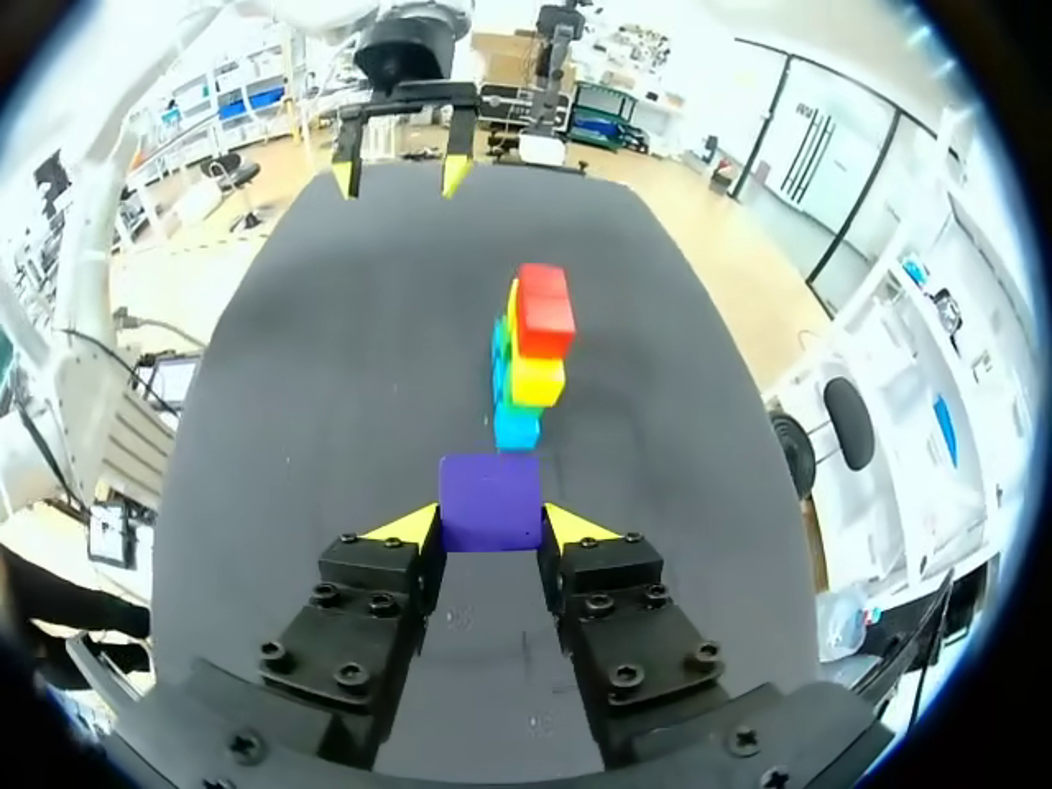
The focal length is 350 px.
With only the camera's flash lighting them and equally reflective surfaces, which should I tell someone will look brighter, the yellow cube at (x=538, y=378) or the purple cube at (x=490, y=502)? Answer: The purple cube.
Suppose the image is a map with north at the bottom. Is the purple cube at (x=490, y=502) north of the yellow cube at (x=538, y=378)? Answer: Yes.
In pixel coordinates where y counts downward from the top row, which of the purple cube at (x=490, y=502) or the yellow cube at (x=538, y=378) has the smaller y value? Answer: The yellow cube.
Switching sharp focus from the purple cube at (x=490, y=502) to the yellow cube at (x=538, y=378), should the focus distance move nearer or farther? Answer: Farther.
